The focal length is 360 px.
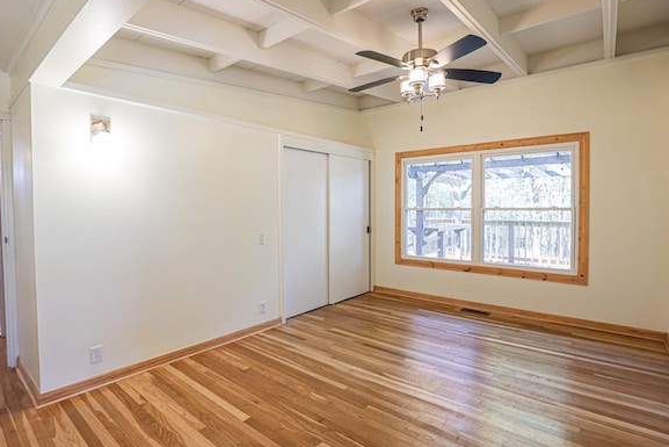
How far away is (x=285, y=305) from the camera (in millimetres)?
4337

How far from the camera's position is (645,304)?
3.62m

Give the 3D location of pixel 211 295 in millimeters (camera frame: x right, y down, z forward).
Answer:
(-1215, 708, 3582)

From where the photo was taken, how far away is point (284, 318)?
4.30 meters

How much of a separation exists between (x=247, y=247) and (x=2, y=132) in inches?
91.5

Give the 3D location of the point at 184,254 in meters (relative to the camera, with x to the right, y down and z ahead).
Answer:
(-1.39, 0.29, 3.36)

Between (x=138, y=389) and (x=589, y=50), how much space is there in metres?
5.28

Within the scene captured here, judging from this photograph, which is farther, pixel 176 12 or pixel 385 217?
pixel 385 217

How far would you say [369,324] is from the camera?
13.7 ft

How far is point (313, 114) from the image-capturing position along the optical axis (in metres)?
4.77

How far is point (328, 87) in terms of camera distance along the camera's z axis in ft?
15.8

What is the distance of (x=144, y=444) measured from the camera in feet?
7.14

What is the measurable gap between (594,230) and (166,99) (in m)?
4.51

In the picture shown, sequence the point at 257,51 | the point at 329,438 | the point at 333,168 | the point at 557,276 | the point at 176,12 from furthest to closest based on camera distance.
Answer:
the point at 333,168 → the point at 557,276 → the point at 257,51 → the point at 176,12 → the point at 329,438

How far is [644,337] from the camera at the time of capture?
3616 millimetres

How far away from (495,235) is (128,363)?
417 cm

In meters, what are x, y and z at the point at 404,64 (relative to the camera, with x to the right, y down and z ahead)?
(0.54, -1.24, 2.77)

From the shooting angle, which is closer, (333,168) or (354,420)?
(354,420)

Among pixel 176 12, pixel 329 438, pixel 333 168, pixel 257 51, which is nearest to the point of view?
pixel 329 438

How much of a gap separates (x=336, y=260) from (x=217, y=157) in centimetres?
225

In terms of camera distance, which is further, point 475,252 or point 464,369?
point 475,252

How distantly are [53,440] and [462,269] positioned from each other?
430cm

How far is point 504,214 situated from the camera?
446cm
